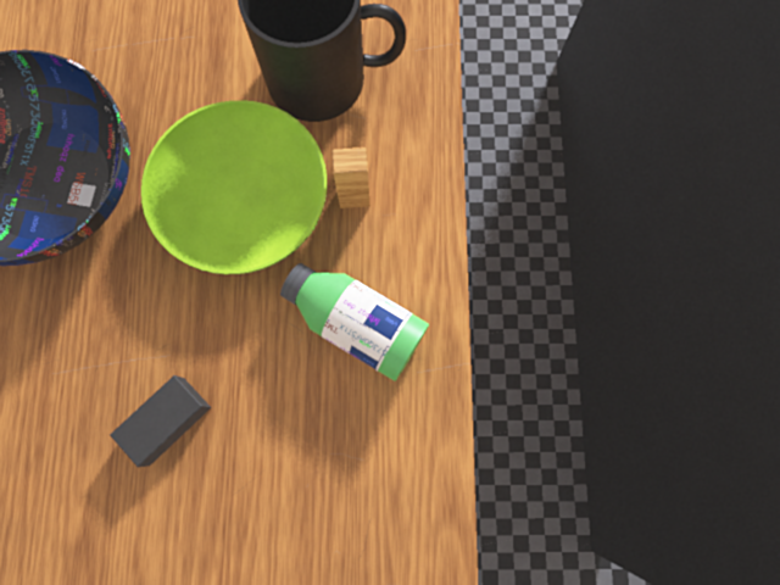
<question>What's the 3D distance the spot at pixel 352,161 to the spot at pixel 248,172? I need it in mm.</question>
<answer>about 118 mm</answer>
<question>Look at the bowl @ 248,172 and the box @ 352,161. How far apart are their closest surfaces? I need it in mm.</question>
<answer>about 7 mm</answer>
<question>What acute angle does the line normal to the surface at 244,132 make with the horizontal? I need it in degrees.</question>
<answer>about 52°</answer>
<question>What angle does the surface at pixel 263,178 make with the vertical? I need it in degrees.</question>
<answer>about 90°</answer>
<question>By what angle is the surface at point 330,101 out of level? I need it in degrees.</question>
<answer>about 89°</answer>
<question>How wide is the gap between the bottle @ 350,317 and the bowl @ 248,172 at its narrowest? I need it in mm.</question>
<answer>about 10 mm</answer>
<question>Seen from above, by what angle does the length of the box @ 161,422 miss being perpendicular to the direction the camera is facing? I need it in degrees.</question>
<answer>about 45°</answer>
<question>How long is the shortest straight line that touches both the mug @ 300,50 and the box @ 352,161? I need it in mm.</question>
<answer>about 63 mm</answer>
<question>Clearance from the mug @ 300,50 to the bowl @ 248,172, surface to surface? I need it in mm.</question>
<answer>about 13 mm</answer>
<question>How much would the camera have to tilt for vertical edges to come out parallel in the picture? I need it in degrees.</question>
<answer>about 77°</answer>
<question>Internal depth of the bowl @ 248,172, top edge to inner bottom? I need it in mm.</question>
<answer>about 34 mm</answer>
